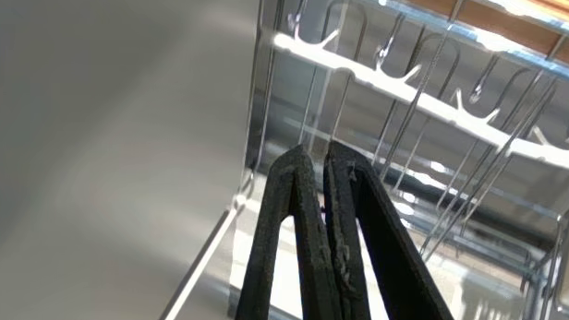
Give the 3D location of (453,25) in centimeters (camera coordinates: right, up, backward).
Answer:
(12.1, 9.6, -43.9)

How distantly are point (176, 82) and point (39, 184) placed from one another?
0.090 m

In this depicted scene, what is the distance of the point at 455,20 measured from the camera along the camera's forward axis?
0.436 metres

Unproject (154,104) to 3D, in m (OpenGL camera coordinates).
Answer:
(-0.052, 0.022, -0.238)

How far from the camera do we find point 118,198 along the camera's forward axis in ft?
0.782

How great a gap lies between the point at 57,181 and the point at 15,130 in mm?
35

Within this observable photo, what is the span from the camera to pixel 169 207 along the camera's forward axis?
30.9 centimetres

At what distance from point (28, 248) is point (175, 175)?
120 mm

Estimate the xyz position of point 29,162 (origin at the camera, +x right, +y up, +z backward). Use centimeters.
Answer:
(-7.1, -0.1, -16.5)

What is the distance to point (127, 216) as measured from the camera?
10.03 inches

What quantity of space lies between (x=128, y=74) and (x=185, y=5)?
0.041m

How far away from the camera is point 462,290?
0.845 metres

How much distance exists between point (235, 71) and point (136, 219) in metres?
0.109

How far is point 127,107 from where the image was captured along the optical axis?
21.5 centimetres

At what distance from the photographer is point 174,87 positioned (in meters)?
0.251

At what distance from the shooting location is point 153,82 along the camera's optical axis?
0.229 m

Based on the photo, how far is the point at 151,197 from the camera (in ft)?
0.900

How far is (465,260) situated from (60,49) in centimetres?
81.1
